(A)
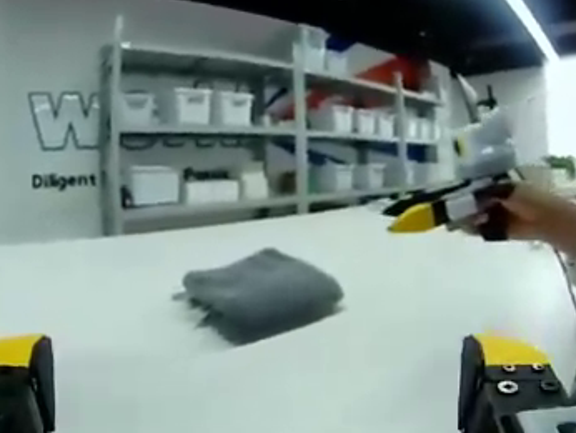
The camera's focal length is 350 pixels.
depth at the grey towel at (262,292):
0.46 metres
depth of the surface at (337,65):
3.18 metres
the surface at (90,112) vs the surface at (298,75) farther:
The surface at (298,75)
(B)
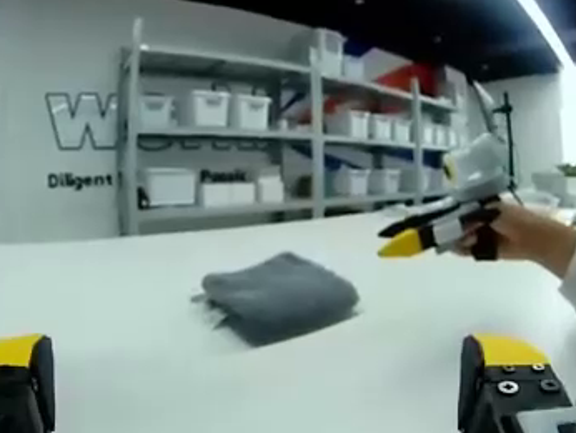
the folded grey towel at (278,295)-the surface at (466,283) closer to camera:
The folded grey towel at (278,295)
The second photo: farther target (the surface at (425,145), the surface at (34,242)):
The surface at (425,145)
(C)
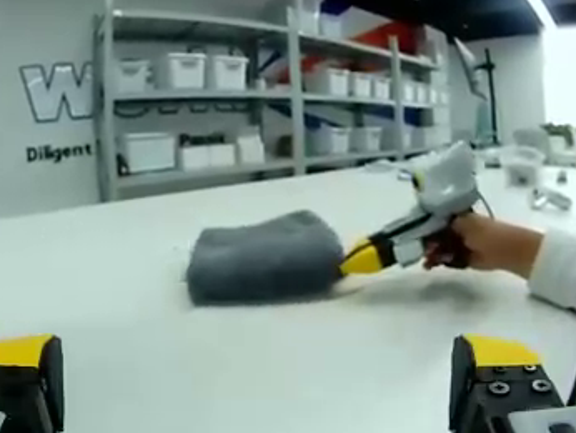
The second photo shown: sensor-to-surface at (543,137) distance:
4.69 metres
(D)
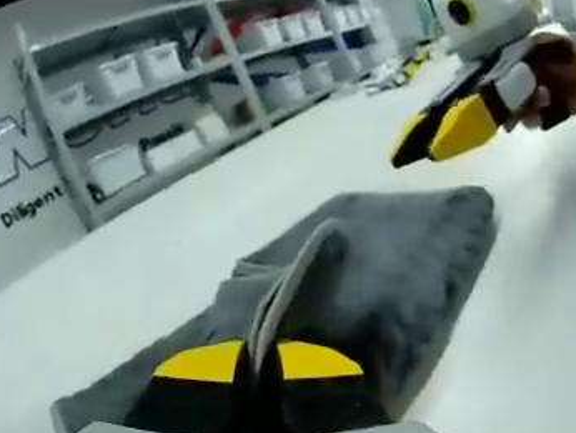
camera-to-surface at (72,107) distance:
1.89 metres
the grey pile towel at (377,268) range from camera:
0.22 metres
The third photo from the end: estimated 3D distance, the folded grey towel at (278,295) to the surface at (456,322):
0.26 metres
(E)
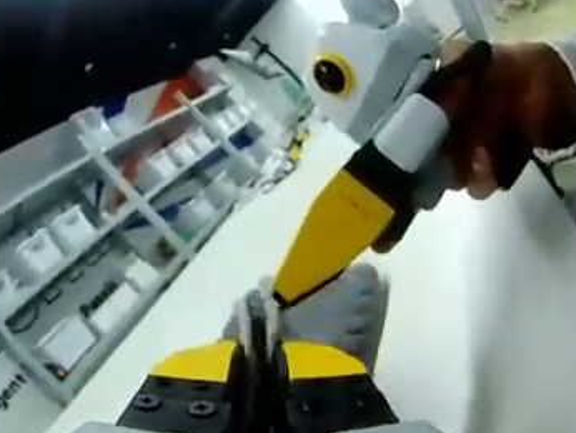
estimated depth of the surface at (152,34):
3.43 metres
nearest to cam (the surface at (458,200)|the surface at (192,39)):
The surface at (458,200)
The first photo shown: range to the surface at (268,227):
1.25 metres
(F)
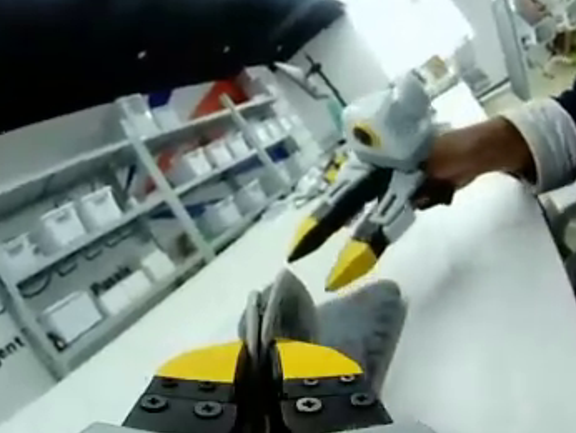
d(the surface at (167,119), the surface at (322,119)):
3.19 metres
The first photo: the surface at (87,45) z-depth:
2.27 metres
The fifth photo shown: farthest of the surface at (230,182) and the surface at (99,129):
The surface at (230,182)
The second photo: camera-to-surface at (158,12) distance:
2.59 metres
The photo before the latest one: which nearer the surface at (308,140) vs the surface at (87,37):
The surface at (308,140)
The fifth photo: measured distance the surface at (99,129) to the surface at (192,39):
2.31 metres
